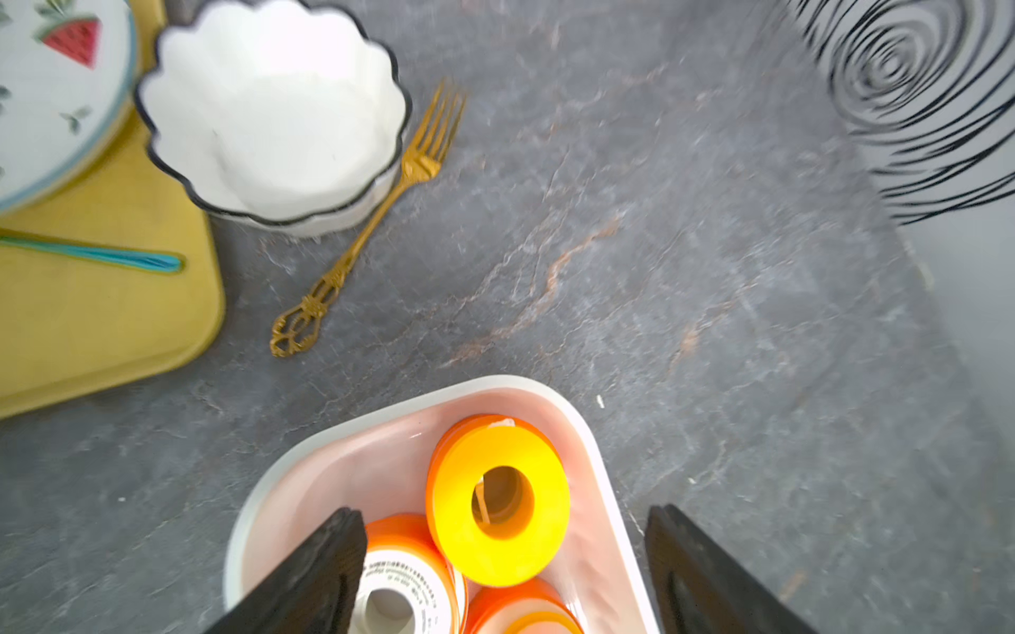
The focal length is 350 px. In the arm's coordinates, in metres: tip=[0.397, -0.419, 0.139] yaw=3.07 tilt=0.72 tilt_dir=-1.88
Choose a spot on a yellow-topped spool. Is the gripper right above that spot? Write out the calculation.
Yellow-topped spool: pixel (456, 527)
Going straight down, the gripper lands at: (476, 479)
Error right in the picture ≈ -0.009 m
Error up in the picture ≈ -0.017 m
Picture right, in the arm's axes = (cos(yaw), sin(yaw)) = (cos(3.07), sin(3.07)) = (-0.997, 0.072)
Picture up, in the arm's axes = (-sin(yaw), cos(yaw)) = (-0.072, -0.997)
Move = error right × picture right + error up × picture up = -0.009 × (-0.997, 0.072) + (-0.017) × (-0.072, -0.997) = (0.010, 0.016) m
New position = tip + move = (0.397, -0.419) + (0.010, 0.016) = (0.407, -0.403) m
Length of the move = √(0.010² + 0.016²) = 0.019 m
Lined up (within 0.02 m)? 0.019 < 0.02, so yes
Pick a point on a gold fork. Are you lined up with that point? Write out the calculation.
Gold fork: pixel (373, 220)
Going straight down, the gripper lands at: (476, 479)
Error right in the picture ≈ -0.062 m
Error up in the picture ≈ 0.143 m
Picture right, in the arm's axes = (cos(yaw), sin(yaw)) = (cos(3.07), sin(3.07)) = (-0.997, 0.072)
Picture up, in the arm's axes = (-sin(yaw), cos(yaw)) = (-0.072, -0.997)
Move = error right × picture right + error up × picture up = -0.062 × (-0.997, 0.072) + 0.143 × (-0.072, -0.997) = (0.052, -0.147) m
New position = tip + move = (0.397, -0.419) + (0.052, -0.147) = (0.449, -0.566) m
Length of the move = √(0.052² + (-0.147)²) = 0.156 m
Lined up (within 0.02 m)? 0.156 ≥ 0.02, so no
